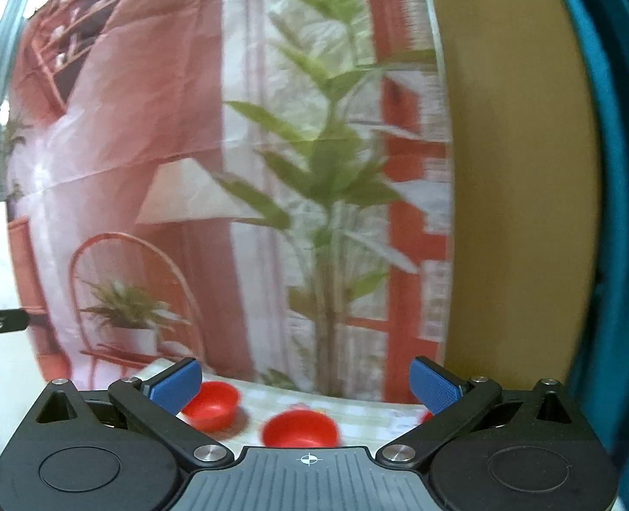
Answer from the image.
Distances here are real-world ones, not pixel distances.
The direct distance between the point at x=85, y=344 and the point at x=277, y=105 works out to 32.8 in.
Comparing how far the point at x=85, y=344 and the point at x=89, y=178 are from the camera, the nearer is the point at x=89, y=178.
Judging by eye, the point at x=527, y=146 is 18.1 in from the camera.
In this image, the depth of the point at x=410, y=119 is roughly 19.1 in.
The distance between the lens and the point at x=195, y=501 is 1.5 in.
